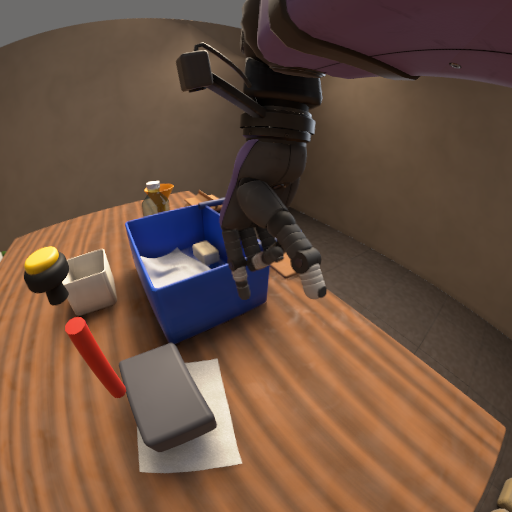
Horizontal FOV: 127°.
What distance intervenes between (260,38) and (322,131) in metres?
2.81

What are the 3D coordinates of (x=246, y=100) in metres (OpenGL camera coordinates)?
(-0.007, 0.109, -0.136)

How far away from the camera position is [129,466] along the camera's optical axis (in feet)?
0.59

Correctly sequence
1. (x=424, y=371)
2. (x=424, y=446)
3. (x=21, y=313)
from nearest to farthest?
(x=424, y=446), (x=424, y=371), (x=21, y=313)

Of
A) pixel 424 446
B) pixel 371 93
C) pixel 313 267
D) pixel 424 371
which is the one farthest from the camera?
pixel 371 93

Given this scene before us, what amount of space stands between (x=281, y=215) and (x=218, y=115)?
105.96 inches

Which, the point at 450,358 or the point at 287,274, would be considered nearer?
the point at 287,274

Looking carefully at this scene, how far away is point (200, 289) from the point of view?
0.35 meters

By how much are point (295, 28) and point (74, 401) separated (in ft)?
1.55

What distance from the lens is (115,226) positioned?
0.78m

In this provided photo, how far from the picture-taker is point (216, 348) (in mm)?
375

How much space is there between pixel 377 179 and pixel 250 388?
2336mm

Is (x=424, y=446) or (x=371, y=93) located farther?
(x=371, y=93)

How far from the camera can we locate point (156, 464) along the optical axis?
0.19 meters

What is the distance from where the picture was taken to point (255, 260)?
0.771ft

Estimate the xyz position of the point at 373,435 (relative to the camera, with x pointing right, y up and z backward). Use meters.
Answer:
(0.170, -0.260, -0.233)

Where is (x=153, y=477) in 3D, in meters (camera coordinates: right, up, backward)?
(-0.130, -0.281, -0.176)

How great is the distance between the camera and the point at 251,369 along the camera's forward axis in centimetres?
34.3

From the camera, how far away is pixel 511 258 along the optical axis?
105.0 centimetres

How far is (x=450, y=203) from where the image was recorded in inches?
57.69

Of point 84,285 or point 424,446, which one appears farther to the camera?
point 84,285

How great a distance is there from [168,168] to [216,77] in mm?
2521

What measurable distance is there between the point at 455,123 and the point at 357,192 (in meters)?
1.30
